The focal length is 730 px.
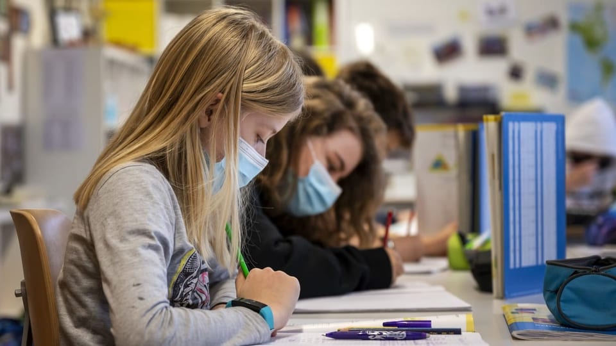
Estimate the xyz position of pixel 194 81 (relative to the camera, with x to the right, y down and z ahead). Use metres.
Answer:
(-0.15, -0.12, 0.95)

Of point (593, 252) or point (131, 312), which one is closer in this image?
point (131, 312)

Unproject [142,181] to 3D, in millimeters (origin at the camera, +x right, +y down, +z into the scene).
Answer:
(-194, 10, 861)

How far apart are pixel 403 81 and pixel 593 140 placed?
5.89 feet

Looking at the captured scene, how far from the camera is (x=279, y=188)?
5.06ft

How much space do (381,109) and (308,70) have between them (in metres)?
0.28

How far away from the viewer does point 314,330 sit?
101 cm

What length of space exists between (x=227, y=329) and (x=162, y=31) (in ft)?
13.5

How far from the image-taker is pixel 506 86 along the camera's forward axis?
495 centimetres

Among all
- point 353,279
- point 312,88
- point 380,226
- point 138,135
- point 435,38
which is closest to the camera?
point 138,135

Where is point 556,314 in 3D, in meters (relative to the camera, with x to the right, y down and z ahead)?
(0.34, 0.19, 0.99)

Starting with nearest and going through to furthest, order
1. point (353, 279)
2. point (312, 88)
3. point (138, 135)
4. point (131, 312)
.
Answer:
point (131, 312) → point (138, 135) → point (353, 279) → point (312, 88)

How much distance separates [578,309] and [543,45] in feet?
14.0

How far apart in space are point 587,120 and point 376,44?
191cm

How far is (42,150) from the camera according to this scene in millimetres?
3887

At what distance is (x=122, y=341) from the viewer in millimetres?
761

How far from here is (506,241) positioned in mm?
1287

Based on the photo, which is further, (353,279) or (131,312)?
(353,279)

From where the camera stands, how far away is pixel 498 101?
4.94m

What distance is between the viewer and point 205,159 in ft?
3.23

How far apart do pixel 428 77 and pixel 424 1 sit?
51cm

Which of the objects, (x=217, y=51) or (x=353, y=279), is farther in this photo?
(x=353, y=279)

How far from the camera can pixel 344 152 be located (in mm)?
1637
